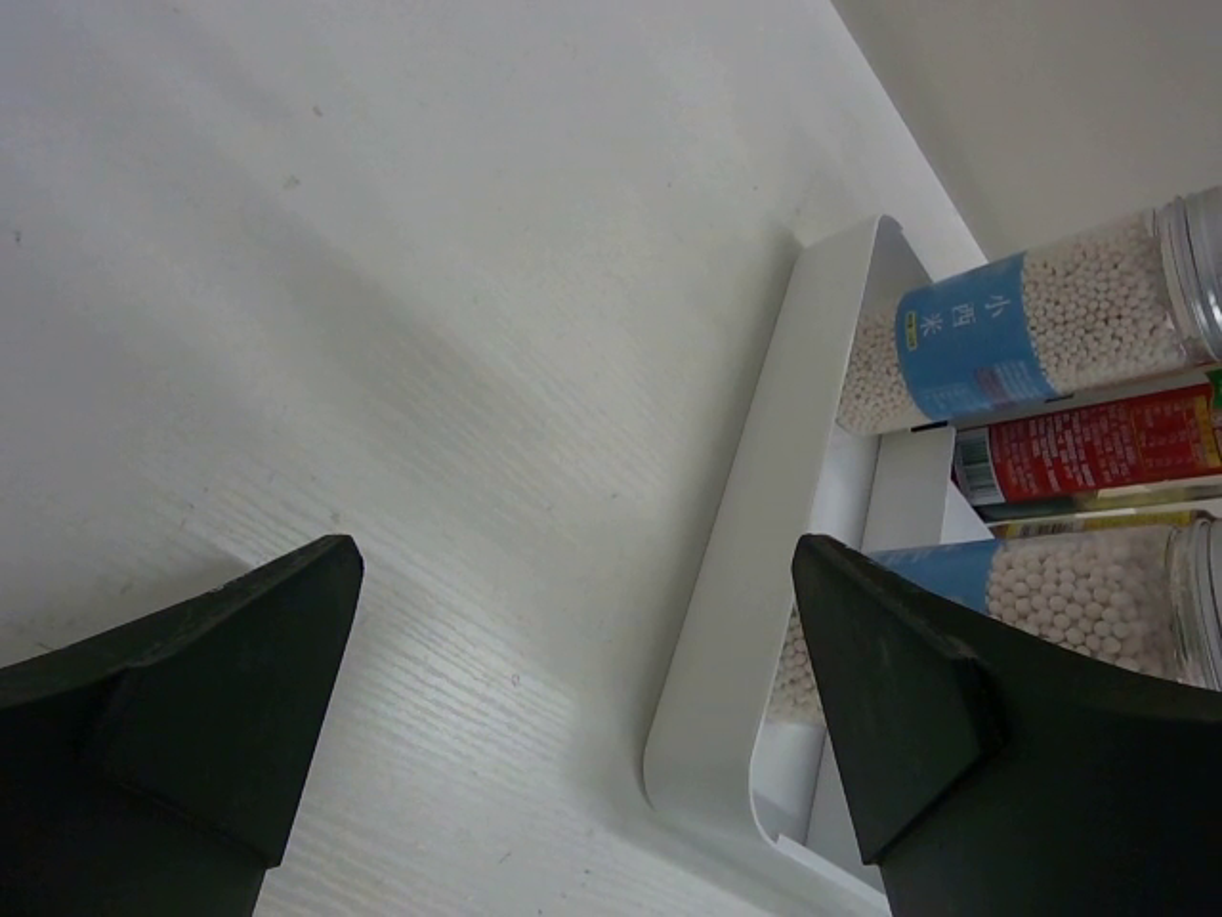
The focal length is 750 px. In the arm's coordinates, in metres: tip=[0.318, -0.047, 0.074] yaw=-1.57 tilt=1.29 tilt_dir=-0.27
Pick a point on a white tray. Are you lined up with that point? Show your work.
White tray: pixel (732, 778)
Going straight down, the gripper lands at: (417, 585)
Error right in the picture ~ 0.079 m
Error up in the picture ~ -0.049 m
Picture right, in the arm's axes = (cos(yaw), sin(yaw)) = (cos(-1.57), sin(-1.57)) = (0.001, -1.000)
Picture up, in the arm's axes = (-sin(yaw), cos(yaw)) = (1.000, 0.001)
Move = error right * picture right + error up * picture up = 0.079 * (0.001, -1.000) + (-0.049) * (1.000, 0.001) = (-0.049, -0.079) m
New position = tip + move = (0.318, -0.047) + (-0.049, -0.079) = (0.269, -0.126) m
Length of the move = sqrt((-0.049)**2 + (-0.079)**2) = 0.093 m
Lined up (within 0.02 m)? 0.093 >= 0.02, so no
